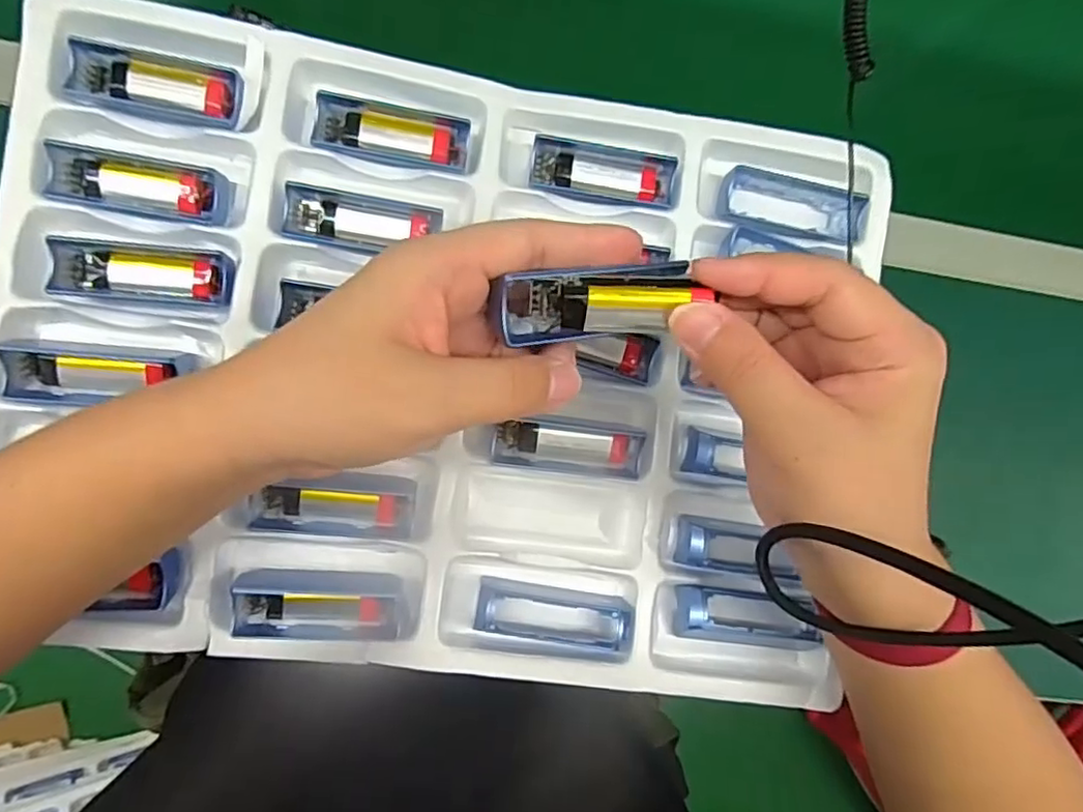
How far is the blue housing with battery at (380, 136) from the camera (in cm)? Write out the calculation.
Opposite edges: (315, 121), (467, 151)
Actual size ≈ 8.1 cm
Apparent size = sqrt((467 - 315)^2 + (151 - 121)^2) = 155 px
Focal length ≈ 650 px
Depth = focal length * actual size / apparent size = 650 * 8.1 / 155 = 34.0 cm
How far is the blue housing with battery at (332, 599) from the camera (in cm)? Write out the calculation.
Opposite edges: (231, 603), (411, 612)
Actual size ≈ 8.9 cm
Apparent size = sqrt((411 - 231)^2 + (612 - 603)^2) = 180 px
Depth = focal length * actual size / apparent size = 650 * 8.9 / 180 = 32.1 cm
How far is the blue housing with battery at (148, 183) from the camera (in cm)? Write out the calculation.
Opposite edges: (47, 169), (230, 203)
Actual size ≈ 9.2 cm
Apparent size = sqrt((230 - 47)^2 + (203 - 169)^2) = 186 px
Depth = focal length * actual size / apparent size = 650 * 9.2 / 186 = 32.2 cm
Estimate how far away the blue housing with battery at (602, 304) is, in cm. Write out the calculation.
Opposite edges: (487, 313), (717, 296)
Actual size ≈ 8.3 cm
Apparent size = sqrt((717 - 487)^2 + (313 - 296)^2) = 231 px
Depth = focal length * actual size / apparent size = 650 * 8.3 / 231 = 23.4 cm
